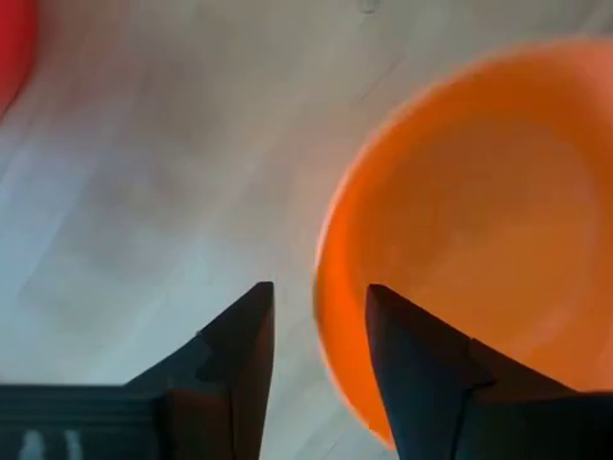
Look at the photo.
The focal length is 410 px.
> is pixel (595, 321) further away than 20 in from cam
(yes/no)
No
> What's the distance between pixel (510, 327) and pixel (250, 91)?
5.3 in
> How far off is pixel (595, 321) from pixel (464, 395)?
5.6 in
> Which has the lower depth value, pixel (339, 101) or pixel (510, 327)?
Pixel (339, 101)
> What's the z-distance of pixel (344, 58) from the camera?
5.3 in
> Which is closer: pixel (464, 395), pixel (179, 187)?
Pixel (464, 395)
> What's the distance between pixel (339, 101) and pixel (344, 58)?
0.5 in
